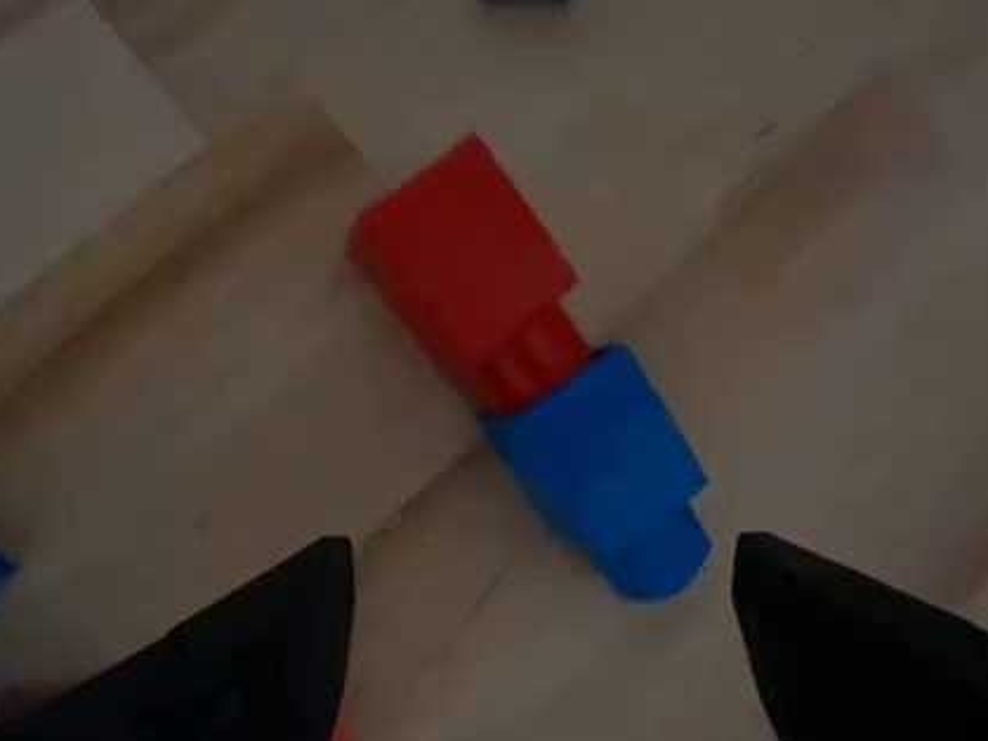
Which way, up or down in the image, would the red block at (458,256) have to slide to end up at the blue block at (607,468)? Down.
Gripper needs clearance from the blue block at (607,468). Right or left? Left.
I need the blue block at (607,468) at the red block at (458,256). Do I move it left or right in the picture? Left.
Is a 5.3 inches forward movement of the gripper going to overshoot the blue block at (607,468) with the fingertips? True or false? True.
